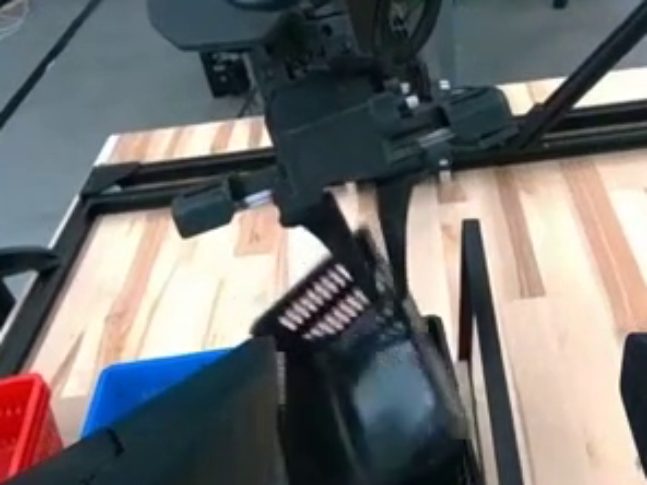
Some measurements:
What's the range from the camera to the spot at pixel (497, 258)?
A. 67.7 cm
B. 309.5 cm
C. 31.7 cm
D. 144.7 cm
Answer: A
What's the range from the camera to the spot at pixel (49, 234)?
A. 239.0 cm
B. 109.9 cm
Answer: A
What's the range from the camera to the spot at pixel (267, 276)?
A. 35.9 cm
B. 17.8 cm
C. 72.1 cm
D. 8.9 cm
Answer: C
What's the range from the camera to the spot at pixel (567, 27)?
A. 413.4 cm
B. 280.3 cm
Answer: B
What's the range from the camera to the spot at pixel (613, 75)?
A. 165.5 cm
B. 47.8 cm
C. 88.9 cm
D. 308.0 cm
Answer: C
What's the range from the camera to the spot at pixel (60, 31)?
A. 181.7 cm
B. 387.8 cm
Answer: B
